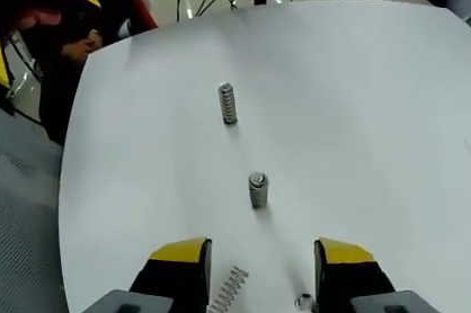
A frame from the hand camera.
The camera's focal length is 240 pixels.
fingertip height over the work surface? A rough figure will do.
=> I'd estimate 85 millimetres.
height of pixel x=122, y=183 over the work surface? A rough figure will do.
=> Its height is 0 millimetres.
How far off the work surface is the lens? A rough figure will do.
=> It's 223 millimetres up.
